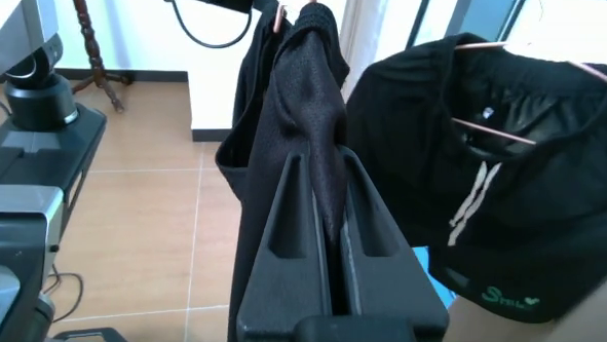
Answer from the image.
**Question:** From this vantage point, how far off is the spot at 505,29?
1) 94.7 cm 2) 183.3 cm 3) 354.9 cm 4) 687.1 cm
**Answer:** 1

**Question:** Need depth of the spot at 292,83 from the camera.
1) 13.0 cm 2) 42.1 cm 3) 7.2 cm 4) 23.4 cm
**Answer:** 1

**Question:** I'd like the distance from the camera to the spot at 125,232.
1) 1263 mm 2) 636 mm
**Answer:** 1

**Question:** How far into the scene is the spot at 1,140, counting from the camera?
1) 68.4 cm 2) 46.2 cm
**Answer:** 2

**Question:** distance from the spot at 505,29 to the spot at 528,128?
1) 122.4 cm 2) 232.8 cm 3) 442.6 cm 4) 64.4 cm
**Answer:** 4

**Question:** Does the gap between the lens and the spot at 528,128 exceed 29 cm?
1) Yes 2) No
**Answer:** 1

